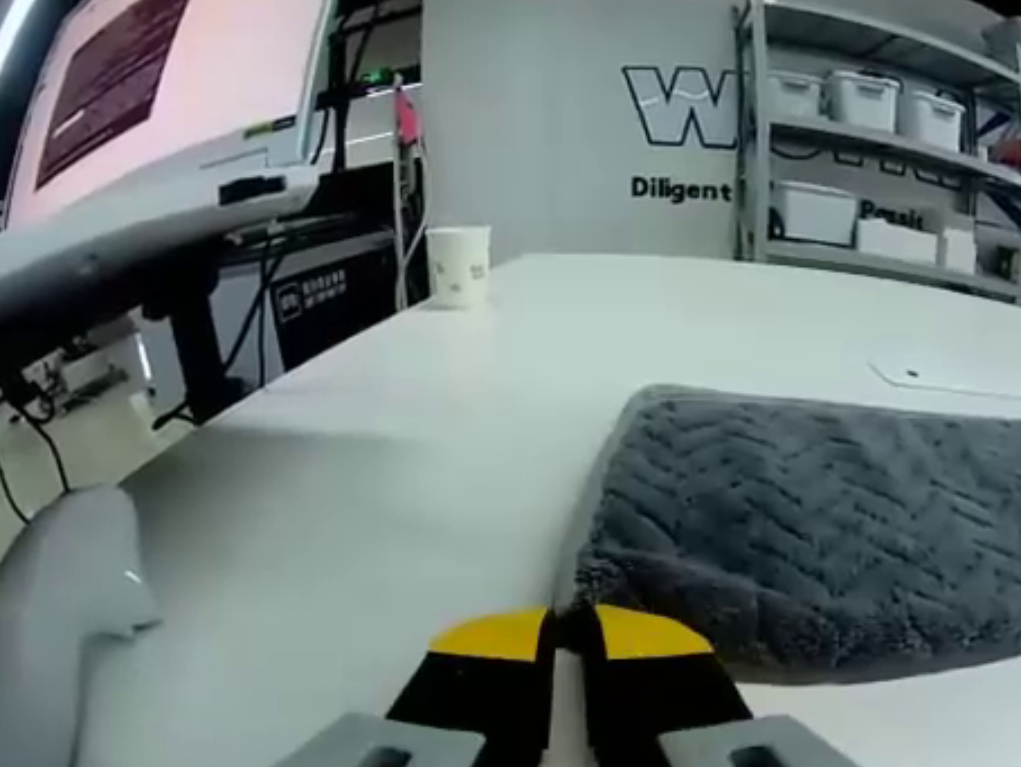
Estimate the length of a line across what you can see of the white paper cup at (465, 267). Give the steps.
Actual size ≈ 6.3 cm
Endpoints: (430, 267), (489, 267)
Apparent size = 489 - 430 = 59 px
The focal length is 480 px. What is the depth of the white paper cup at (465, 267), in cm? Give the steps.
Depth = focal length · actual size / apparent size = 480 · 6.3 / 59 = 51.3 cm
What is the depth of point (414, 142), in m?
2.15
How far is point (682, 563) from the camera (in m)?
0.13
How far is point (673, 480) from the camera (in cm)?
17.1
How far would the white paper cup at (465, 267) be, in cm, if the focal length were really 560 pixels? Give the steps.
Depth = focal length · actual size / apparent size = 560 · 6.3 / 59 = 59.8 cm
